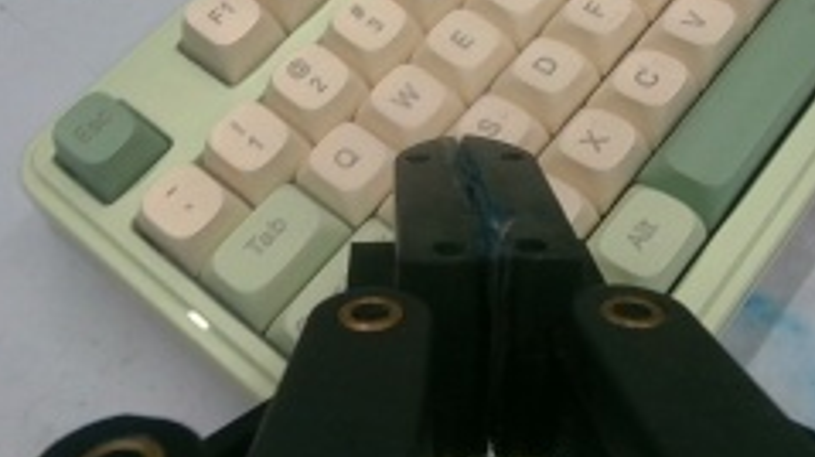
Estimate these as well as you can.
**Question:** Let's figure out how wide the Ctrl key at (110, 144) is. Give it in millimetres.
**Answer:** Around 19 millimetres, I'd say.

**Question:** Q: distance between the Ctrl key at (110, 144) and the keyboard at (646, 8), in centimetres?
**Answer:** I'd say 12.0 centimetres.

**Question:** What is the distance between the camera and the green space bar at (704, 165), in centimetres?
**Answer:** About 14.4 centimetres from the camera.

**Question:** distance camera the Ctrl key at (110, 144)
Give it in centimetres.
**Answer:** 15.3 centimetres or so.

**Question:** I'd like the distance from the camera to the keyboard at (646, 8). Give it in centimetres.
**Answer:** About 16.5 centimetres.

